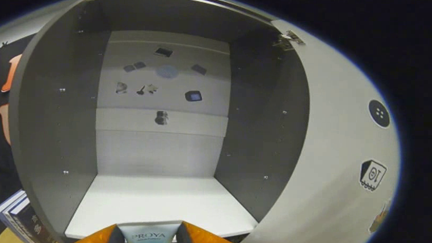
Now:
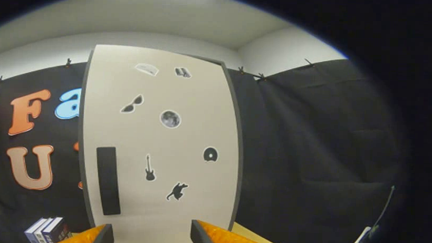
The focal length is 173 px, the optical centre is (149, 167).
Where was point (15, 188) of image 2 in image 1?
[6, 149]
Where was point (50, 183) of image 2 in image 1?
hidden
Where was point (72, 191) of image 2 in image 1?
hidden
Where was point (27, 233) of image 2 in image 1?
out of view
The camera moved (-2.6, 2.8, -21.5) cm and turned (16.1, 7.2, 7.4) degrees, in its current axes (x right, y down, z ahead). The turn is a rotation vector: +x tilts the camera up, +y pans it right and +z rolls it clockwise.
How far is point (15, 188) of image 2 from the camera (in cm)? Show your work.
Match in image 1: (6, 149)
Lens distortion: too large to triangulate
Depth by eye ≈ 69.8 cm
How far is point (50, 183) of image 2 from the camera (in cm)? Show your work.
Match in image 1: hidden, so can't triangulate
Depth by eye ≈ 75.0 cm
